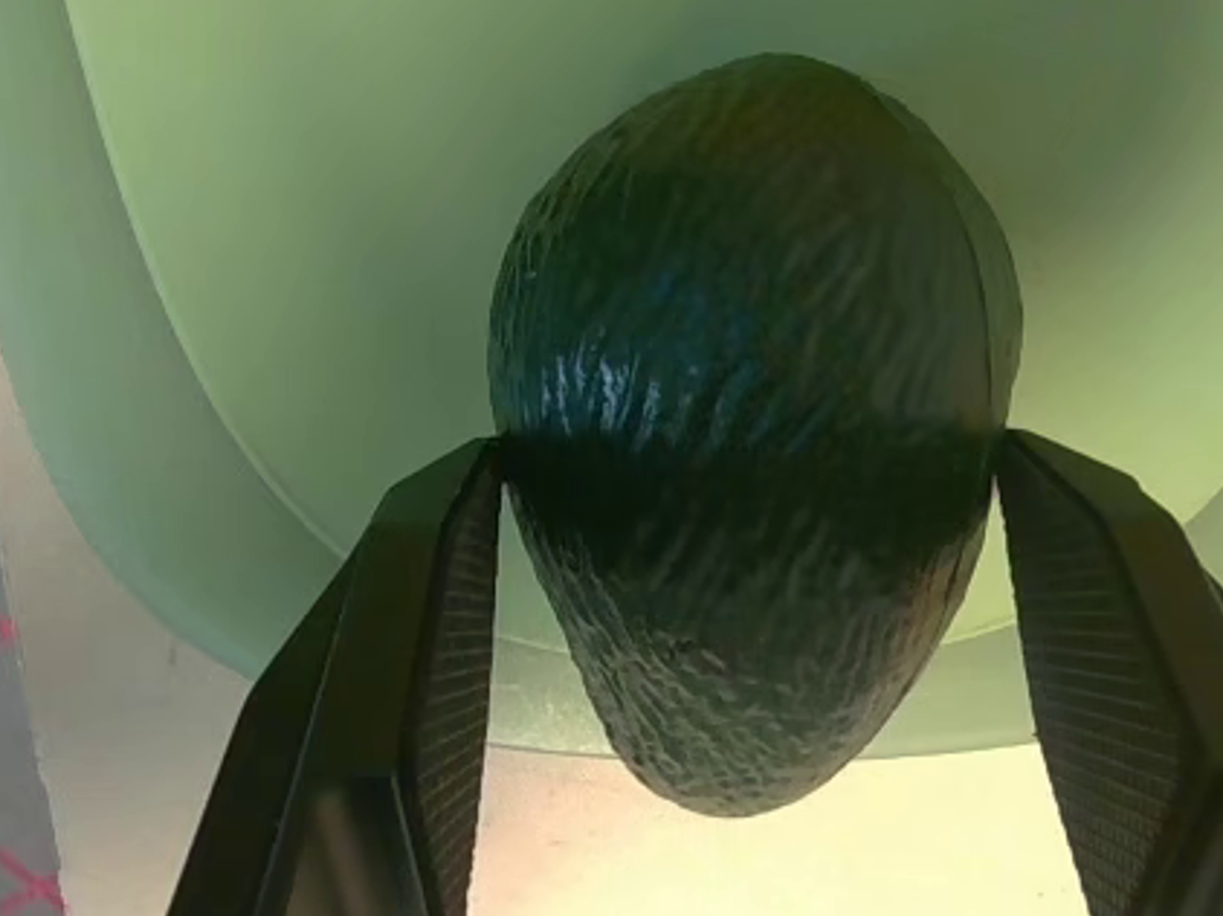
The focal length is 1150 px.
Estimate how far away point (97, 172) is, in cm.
14.8
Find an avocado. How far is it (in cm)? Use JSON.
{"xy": [754, 326], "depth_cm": 10.2}
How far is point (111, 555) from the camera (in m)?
0.16
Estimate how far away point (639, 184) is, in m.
0.11
